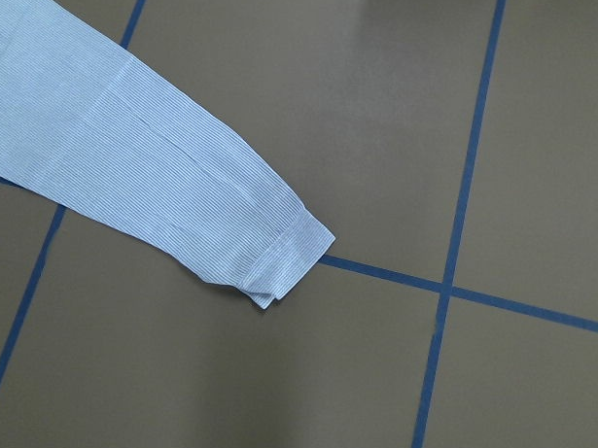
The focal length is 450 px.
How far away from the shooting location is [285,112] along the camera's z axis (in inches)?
19.02

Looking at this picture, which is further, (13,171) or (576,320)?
(13,171)

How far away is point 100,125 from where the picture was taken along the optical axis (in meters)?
0.48

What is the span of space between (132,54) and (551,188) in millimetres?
472

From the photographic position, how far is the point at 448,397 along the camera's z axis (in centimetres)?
42.4

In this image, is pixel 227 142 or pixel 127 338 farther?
pixel 227 142

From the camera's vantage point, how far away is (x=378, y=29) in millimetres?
501

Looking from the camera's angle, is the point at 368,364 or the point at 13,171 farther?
the point at 13,171

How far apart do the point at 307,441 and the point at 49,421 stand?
0.24m

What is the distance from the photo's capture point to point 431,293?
44.3 cm

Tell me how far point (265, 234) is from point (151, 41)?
0.840 feet

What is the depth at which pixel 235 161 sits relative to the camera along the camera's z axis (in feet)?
1.54

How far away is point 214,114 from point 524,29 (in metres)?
0.36

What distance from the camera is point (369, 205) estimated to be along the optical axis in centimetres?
46.2

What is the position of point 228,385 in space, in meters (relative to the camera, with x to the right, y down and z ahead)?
(-0.067, 0.154, 0.430)

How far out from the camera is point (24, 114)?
0.49m

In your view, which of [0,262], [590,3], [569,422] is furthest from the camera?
[590,3]

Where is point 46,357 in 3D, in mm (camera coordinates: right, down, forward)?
(-244, 129, 437)

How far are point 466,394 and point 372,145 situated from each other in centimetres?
26.2

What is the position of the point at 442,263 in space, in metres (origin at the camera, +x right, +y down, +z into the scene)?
(0.144, 0.040, 0.449)

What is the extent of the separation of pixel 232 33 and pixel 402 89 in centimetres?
19.9

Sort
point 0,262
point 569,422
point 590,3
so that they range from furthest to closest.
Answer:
point 590,3 → point 0,262 → point 569,422

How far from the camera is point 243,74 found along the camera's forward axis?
1.616 ft
